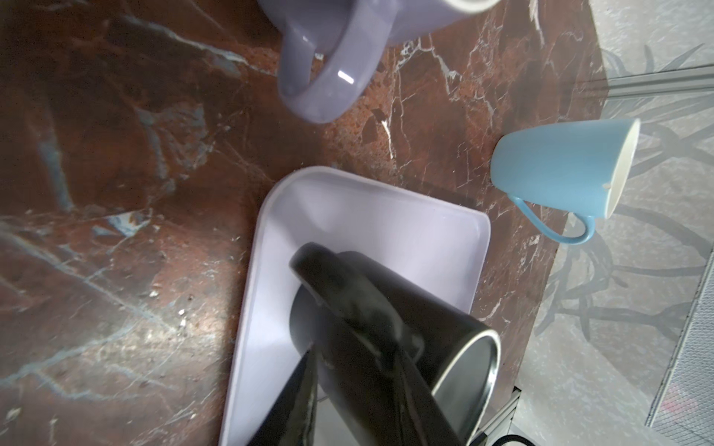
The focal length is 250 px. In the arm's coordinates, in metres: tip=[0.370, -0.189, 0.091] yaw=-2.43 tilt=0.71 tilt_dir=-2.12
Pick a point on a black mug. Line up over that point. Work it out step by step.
Black mug: pixel (360, 312)
Where the gripper would land: (278, 284)
Error right in the image: about 0.007 m
Error up in the image: about 0.015 m, ignoring height (the point only appears below the landing spot because of the viewpoint)
Image right, in the arm's axes = (cos(yaw), sin(yaw)) = (cos(-2.43), sin(-2.43)) = (-0.757, -0.653)
Image up, in the arm's axes = (-sin(yaw), cos(yaw)) = (0.653, -0.757)
Move = error right * image right + error up * image up = 0.007 * (-0.757, -0.653) + 0.015 * (0.653, -0.757) = (0.004, -0.016) m
Target = tip + move = (0.370, -0.189) + (0.004, -0.016) = (0.374, -0.205) m
Distance to move = sqrt(0.004^2 + (-0.016)^2) = 0.016 m
Lined up before the move (within 0.02 m)? 0.016 < 0.02, so yes
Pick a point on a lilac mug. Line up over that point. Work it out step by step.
Lilac mug: pixel (348, 30)
Where the gripper would land: (278, 284)
Error right in the image: about -0.001 m
Error up in the image: about 0.103 m
Image right, in the arm's axes = (cos(yaw), sin(yaw)) = (cos(-2.43), sin(-2.43)) = (-0.757, -0.653)
Image up, in the arm's axes = (-sin(yaw), cos(yaw)) = (0.653, -0.757)
Move = error right * image right + error up * image up = -0.001 * (-0.757, -0.653) + 0.103 * (0.653, -0.757) = (0.068, -0.077) m
Target = tip + move = (0.370, -0.189) + (0.068, -0.077) = (0.438, -0.266) m
Distance to move = sqrt(0.068^2 + (-0.077)^2) = 0.103 m
Lined up before the move (within 0.02 m)? 0.103 >= 0.02, so no
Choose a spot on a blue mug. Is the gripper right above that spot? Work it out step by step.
Blue mug: pixel (561, 166)
Where the gripper would land: (278, 284)
Error right in the image: about 0.243 m
Error up in the image: about 0.058 m
Image right, in the arm's axes = (cos(yaw), sin(yaw)) = (cos(-2.43), sin(-2.43)) = (-0.757, -0.653)
Image up, in the arm's axes = (-sin(yaw), cos(yaw)) = (0.653, -0.757)
Move = error right * image right + error up * image up = 0.243 * (-0.757, -0.653) + 0.058 * (0.653, -0.757) = (-0.146, -0.203) m
Target = tip + move = (0.370, -0.189) + (-0.146, -0.203) = (0.224, -0.392) m
Distance to move = sqrt((-0.146)^2 + (-0.203)^2) = 0.250 m
Lined up (within 0.02 m)? 0.250 >= 0.02, so no
